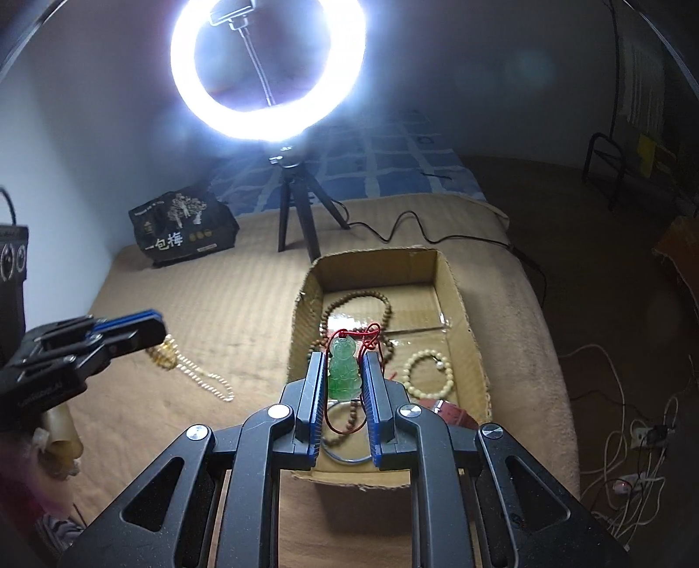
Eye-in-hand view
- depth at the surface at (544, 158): 126.8 centimeters.
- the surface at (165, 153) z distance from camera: 76.1 centimeters.
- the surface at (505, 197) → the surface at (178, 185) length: 144.6 centimeters.
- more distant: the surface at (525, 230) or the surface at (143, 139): The surface at (525, 230).
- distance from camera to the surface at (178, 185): 86.1 centimeters.
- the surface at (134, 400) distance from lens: 30.4 centimeters.
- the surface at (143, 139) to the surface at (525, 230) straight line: 149.6 centimeters.
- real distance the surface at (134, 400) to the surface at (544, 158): 220.1 centimeters.
